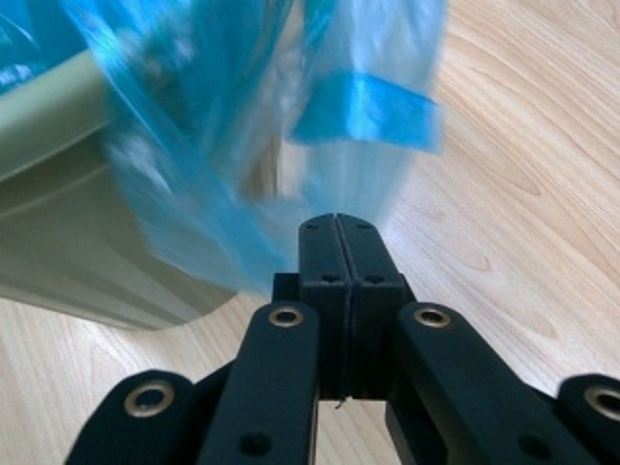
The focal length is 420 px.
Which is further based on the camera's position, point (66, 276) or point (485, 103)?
point (485, 103)

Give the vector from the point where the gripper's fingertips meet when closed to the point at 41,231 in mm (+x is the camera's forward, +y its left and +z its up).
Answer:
(8, 84, 7)

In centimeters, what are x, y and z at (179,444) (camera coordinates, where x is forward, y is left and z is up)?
(5.2, 1.6, -2.6)

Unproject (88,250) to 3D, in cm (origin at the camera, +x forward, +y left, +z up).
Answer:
(14.1, 7.6, -0.6)

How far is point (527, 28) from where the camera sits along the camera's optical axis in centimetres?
34.3

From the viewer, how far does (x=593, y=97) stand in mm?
311

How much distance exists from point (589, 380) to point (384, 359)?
0.033 meters

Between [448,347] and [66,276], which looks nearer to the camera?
[448,347]

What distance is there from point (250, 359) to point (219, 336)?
19.6 centimetres

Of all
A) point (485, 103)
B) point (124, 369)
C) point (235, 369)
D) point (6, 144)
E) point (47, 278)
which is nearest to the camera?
point (235, 369)

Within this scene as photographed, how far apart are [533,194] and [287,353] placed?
0.872ft

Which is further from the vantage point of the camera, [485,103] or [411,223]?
[485,103]

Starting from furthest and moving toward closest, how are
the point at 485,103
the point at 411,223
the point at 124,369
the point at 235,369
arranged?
the point at 485,103 > the point at 411,223 > the point at 124,369 > the point at 235,369

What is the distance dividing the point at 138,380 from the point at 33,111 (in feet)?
0.202

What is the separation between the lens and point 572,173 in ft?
0.938

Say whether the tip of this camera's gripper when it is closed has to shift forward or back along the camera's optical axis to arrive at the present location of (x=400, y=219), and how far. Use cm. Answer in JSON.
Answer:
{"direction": "forward", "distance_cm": 16.3}

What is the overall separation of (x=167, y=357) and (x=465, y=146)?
0.240m

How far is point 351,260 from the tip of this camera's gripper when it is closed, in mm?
24

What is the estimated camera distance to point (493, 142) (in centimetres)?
29.8

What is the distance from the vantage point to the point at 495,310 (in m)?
0.249

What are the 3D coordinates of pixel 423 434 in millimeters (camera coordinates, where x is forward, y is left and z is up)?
(68, -18, -32)

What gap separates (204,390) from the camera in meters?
0.063

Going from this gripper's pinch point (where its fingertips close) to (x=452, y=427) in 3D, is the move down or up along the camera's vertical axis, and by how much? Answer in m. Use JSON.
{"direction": "down", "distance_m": 0.018}

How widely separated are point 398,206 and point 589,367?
13.9cm

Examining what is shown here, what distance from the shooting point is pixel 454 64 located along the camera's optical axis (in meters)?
0.329

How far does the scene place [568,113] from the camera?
0.306 meters

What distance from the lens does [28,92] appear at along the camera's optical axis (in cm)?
8.0
